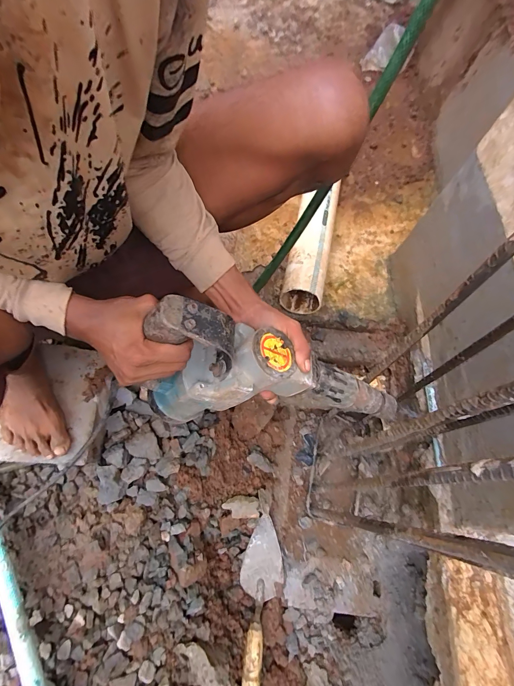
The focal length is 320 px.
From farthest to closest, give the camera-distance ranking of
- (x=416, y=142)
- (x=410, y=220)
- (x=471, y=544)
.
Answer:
(x=416, y=142)
(x=410, y=220)
(x=471, y=544)

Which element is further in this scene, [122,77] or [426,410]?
[426,410]

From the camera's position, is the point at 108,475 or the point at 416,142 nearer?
the point at 108,475

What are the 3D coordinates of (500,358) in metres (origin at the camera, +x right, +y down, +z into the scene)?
(0.331, 0.025, 0.439)

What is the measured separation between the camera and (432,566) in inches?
18.94

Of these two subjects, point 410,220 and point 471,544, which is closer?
point 471,544

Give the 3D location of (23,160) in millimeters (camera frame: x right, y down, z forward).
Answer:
(-165, -127, 230)

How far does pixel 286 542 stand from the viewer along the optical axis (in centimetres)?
66.8

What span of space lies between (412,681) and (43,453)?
2.609 ft

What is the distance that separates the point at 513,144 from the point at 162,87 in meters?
0.493

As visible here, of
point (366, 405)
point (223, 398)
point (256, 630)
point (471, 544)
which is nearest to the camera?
point (471, 544)

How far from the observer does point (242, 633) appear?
0.571m

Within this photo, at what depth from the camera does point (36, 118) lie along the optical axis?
21.2 centimetres

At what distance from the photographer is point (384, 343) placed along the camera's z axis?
724 mm

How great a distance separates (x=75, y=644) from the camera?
48.9cm

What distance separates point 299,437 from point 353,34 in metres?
1.423

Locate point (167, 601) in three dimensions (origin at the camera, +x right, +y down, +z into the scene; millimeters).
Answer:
(-160, 463, 526)

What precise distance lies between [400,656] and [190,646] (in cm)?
41.8

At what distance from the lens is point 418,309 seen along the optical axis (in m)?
0.642

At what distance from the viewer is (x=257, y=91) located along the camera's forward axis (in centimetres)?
35.8

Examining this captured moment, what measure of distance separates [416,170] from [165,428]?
3.201 feet

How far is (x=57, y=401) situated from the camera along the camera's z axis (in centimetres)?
52.3

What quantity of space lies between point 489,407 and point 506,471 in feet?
0.172
